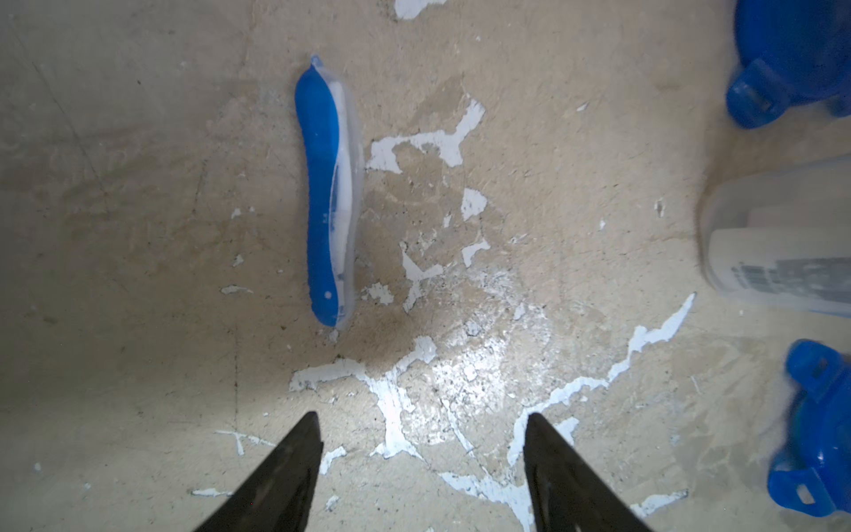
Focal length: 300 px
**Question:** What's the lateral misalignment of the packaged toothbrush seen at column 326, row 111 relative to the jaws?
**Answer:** I'd say 0.040 meters to the left.

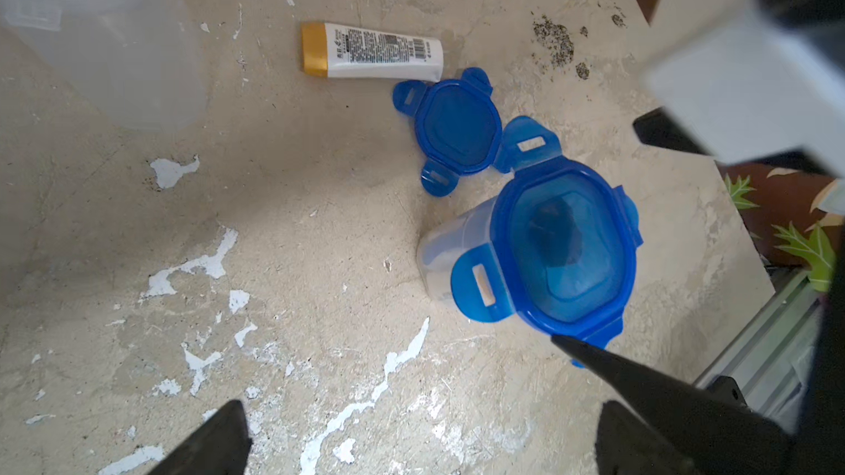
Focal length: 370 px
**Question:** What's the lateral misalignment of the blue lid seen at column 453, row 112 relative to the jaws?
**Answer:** I'd say 0.028 meters to the right.

